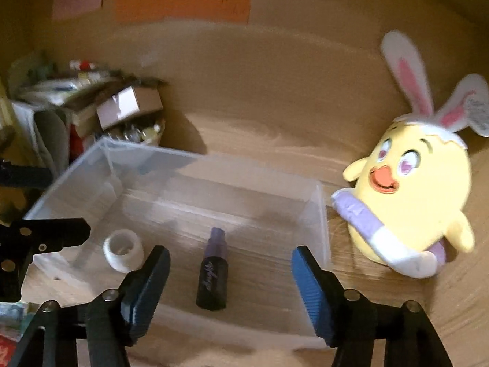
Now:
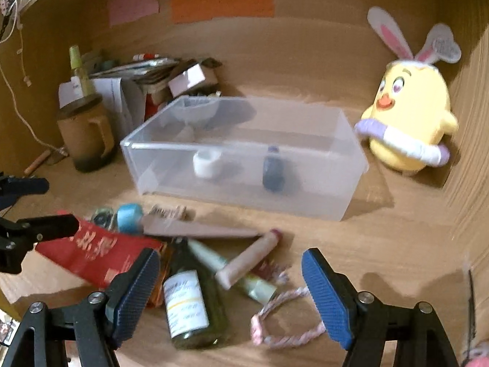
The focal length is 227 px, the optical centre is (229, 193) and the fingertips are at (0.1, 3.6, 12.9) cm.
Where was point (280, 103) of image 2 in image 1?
[235, 160]
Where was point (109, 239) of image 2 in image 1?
[5, 349]
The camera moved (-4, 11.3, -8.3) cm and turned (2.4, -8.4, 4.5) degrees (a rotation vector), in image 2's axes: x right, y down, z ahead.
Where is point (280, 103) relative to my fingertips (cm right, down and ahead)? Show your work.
In image 1: (235, 160)
Lens distortion: too large to triangulate
Depth by eye ≈ 31.1 cm
Right of the camera ≈ 7.6 cm
Down from the camera ≈ -13.3 cm
From the fingertips = (right, down, depth) − fingertips = (7.6, -13.3, 31.1) − (0.1, 3.6, 12.9) = (7.5, -16.9, 18.2) cm
Between the fingers? no
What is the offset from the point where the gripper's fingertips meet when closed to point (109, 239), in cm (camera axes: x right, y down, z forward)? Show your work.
In image 1: (5, 349)
Lens distortion: too large to triangulate
Depth by eye ≈ 18.6 cm
Right of the camera ≈ -11.1 cm
Down from the camera ≈ 4.2 cm
From the fingertips = (right, down, depth) − fingertips = (-11.1, 4.2, 18.6) − (0.1, 3.6, 12.9) = (-11.2, 0.6, 5.7) cm
Between the fingers? no
